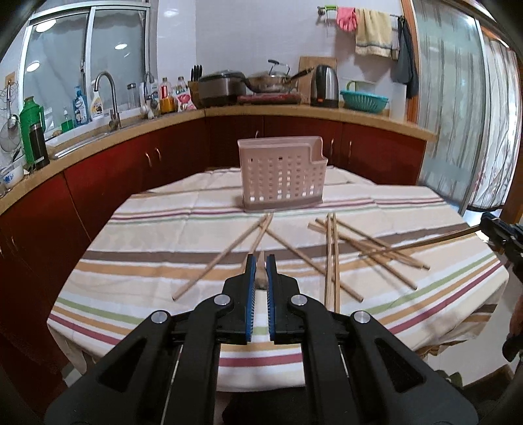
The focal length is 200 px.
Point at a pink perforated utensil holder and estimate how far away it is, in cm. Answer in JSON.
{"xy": [282, 170], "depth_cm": 38.7}
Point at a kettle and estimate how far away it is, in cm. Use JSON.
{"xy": [324, 81], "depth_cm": 76.6}
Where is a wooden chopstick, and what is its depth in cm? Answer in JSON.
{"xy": [251, 229], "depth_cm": 37.8}
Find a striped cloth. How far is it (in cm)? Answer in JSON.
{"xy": [166, 232], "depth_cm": 37.9}
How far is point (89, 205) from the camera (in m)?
0.53
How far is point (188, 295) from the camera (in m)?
0.26
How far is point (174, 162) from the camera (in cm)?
88.0
